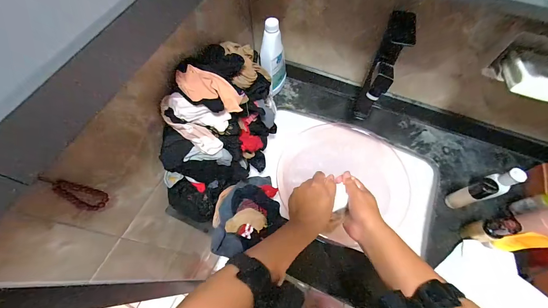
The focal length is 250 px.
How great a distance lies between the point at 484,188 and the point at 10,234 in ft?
2.475

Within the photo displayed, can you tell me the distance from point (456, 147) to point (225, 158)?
58.4cm

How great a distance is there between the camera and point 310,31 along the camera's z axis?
24.66 inches

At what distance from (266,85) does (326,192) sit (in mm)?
296

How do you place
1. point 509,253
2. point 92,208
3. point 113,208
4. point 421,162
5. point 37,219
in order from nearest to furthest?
point 37,219, point 92,208, point 113,208, point 509,253, point 421,162

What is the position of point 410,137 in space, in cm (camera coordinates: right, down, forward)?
(36.5, -4.5, 65.6)

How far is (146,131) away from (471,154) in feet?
2.478

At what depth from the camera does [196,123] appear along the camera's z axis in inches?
18.78

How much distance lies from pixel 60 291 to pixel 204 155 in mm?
320

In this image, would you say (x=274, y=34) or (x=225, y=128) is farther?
(x=274, y=34)

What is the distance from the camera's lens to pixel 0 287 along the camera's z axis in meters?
0.312

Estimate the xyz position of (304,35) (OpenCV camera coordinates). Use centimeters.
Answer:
(8.0, -30.9, 63.9)

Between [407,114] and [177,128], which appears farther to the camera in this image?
[407,114]

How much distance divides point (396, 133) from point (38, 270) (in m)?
0.773

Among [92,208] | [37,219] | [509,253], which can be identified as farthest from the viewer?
[509,253]

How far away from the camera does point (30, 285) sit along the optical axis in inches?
13.86

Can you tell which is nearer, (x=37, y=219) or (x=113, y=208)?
(x=37, y=219)

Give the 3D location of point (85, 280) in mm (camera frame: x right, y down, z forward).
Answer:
(-341, 229, 444)

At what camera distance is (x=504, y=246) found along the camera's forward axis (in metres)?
0.489

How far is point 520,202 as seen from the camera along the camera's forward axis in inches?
20.59

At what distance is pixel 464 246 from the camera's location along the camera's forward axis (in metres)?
0.522

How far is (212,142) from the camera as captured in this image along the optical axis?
1.509 feet

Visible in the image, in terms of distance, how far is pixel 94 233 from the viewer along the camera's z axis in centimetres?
43.0
